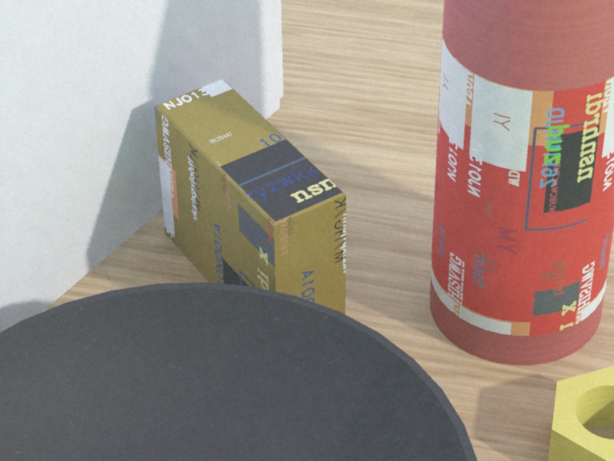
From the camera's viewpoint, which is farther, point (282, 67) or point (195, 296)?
point (282, 67)

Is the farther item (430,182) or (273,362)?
(430,182)

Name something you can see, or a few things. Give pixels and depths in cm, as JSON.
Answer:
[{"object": "box", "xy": [248, 199], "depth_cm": 60.0}]

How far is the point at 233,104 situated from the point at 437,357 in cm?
11.8

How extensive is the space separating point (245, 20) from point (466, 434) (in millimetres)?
222

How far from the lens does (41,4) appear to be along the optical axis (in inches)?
22.87

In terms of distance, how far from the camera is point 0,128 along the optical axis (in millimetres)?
587

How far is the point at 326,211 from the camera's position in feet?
1.970

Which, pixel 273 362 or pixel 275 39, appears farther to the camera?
pixel 275 39

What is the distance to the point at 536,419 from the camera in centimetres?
60.7

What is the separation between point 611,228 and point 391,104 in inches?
6.40

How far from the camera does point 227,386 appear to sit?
1.956ft

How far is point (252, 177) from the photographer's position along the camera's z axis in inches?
23.91

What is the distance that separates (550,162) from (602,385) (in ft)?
0.266

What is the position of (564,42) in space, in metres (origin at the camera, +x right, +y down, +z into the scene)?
(0.079, -0.057, 0.535)

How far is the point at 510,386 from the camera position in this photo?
2.032 feet

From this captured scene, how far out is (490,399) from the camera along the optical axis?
2.016ft

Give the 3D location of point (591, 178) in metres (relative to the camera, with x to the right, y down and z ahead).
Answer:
(0.094, -0.017, 0.576)
